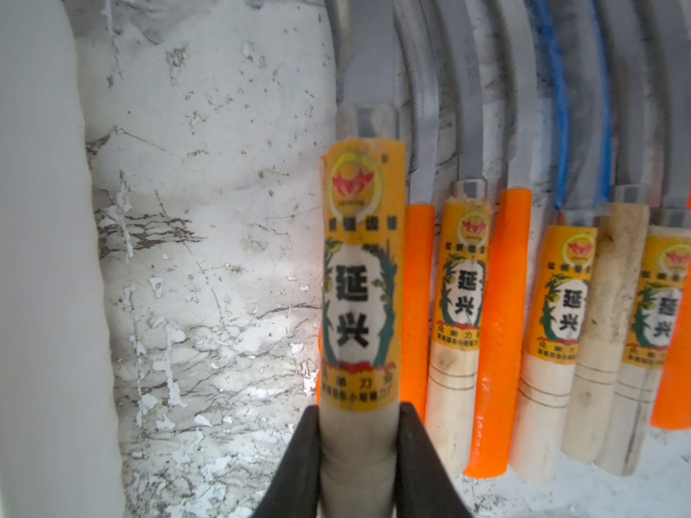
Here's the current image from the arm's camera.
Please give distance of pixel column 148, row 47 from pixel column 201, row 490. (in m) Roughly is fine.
0.21 metres
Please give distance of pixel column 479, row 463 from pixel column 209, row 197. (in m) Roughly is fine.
0.18 metres
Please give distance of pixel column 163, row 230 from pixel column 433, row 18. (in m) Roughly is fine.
0.15 metres
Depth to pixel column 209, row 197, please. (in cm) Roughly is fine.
14 centimetres
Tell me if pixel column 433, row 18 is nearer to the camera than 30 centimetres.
yes
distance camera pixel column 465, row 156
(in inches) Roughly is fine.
5 inches
